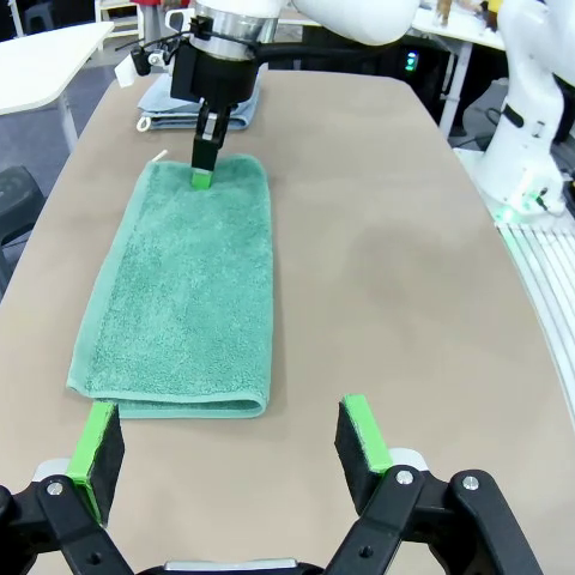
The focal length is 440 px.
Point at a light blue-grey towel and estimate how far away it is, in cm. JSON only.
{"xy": [167, 113], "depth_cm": 63.8}
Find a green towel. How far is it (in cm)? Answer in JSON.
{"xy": [175, 340], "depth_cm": 39.8}
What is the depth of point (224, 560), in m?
0.280
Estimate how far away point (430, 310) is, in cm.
41.4
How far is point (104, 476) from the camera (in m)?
0.114
